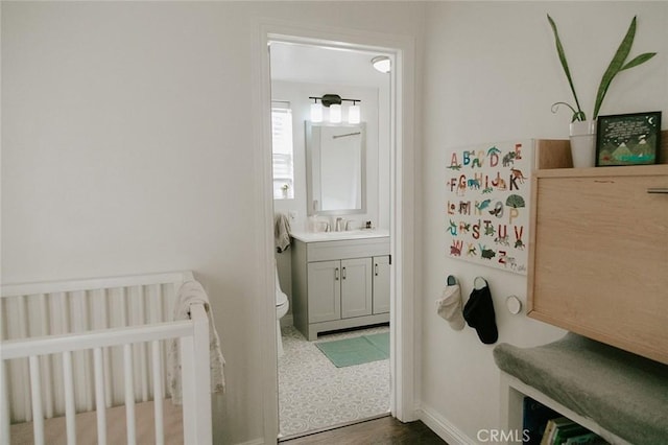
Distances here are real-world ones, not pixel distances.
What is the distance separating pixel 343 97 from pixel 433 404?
2.92 metres

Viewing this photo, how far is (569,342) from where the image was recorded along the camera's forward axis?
131 cm

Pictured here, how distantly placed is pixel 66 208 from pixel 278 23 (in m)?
1.29

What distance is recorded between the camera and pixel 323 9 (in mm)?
2092

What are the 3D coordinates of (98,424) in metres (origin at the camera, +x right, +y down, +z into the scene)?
(-0.69, 0.59, 1.20)

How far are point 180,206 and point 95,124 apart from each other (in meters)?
0.49

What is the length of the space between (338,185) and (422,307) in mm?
1979

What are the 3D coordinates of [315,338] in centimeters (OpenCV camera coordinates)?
(-16, 105, 367)

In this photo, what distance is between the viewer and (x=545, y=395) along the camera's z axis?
1.13 m

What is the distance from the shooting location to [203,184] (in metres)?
1.96

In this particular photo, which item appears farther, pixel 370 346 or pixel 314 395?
pixel 370 346

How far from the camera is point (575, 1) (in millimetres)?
1484

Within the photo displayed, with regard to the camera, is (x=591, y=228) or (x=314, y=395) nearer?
(x=591, y=228)

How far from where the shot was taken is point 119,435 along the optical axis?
1528 mm

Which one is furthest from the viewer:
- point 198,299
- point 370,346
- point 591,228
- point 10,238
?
point 370,346

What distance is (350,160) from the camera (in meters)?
4.17

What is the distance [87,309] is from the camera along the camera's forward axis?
5.90 ft

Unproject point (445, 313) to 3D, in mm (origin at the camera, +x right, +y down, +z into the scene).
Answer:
(583, 479, 2141)

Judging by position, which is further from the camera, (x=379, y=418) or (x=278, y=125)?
(x=278, y=125)

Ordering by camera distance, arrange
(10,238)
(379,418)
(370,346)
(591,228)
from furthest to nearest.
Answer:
(370,346)
(379,418)
(10,238)
(591,228)

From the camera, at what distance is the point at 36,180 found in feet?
5.64

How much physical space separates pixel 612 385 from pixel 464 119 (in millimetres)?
1396

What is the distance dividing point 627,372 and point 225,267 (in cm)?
163
